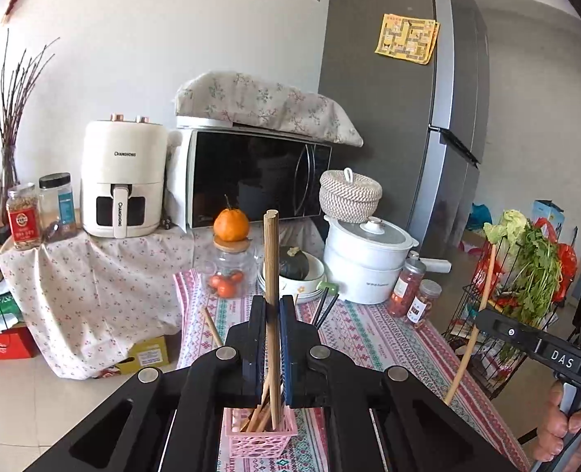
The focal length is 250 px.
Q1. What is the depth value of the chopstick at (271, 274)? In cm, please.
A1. about 12 cm

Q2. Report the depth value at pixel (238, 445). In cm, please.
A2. about 21 cm

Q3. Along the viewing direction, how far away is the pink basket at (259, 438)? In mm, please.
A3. about 211 mm

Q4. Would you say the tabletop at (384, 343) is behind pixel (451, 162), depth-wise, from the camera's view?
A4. no

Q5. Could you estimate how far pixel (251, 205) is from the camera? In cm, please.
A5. about 70 cm

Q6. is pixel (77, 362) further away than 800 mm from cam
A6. no

